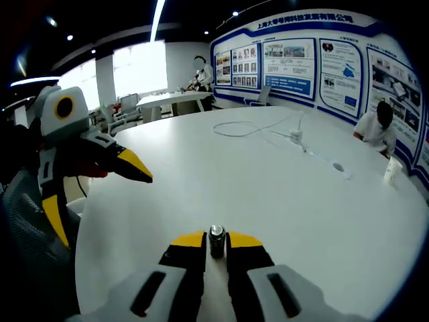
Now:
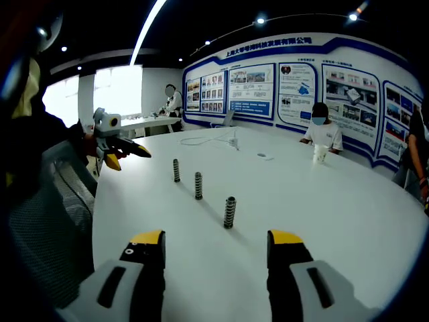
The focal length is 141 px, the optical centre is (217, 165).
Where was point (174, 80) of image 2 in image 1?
[201, 54]
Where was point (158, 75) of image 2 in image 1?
[183, 49]
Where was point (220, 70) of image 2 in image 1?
[253, 42]
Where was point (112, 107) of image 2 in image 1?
[135, 86]
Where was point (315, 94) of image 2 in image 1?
[361, 80]
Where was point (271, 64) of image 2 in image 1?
[311, 39]
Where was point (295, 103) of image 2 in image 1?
[340, 86]
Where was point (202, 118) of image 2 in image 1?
[234, 93]
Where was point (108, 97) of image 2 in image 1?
[130, 76]
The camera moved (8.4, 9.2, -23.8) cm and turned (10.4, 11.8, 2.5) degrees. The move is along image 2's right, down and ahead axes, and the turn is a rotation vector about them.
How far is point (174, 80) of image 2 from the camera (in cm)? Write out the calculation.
Same point in image 1: (201, 54)
Lens distortion: too large to triangulate
Depth: about 428.5 cm
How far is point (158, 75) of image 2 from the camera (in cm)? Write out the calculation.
Same point in image 1: (183, 49)
Lens distortion: too large to triangulate
Depth: about 385.1 cm
